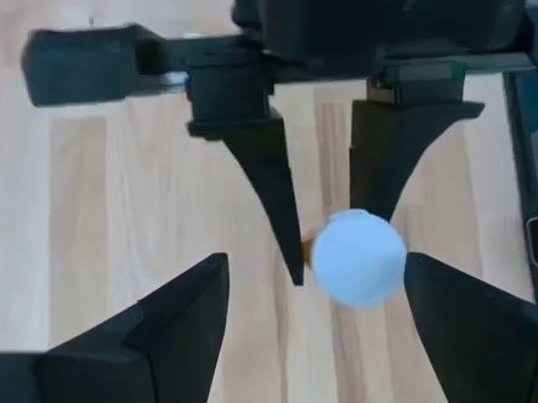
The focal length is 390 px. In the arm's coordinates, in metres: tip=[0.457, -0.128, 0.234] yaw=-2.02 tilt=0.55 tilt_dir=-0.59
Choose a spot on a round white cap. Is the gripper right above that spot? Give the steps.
Round white cap: pixel (360, 253)
Spot straight below the gripper: (319, 272)
Gap right in the image ≈ 0.011 m
Gap up in the image ≈ 0.005 m
Image right, in the arm's axes = (cos(yaw), sin(yaw)) = (cos(-2.02), sin(-2.02)) = (-0.434, -0.901)
Image up, in the arm's axes = (-sin(yaw), cos(yaw)) = (0.901, -0.434)
Move = gap right × image right + gap up × image up = 0.011 × (-0.434, -0.901) + 0.005 × (0.901, -0.434) = (0.000, -0.012) m
Target = tip + move = (0.457, -0.128) + (0.000, -0.012) = (0.457, -0.140) m
Length of the move = √(0.000² + (-0.012)²) = 0.012 m
Lined up (within 0.02 m)? 0.012 < 0.02, so yes
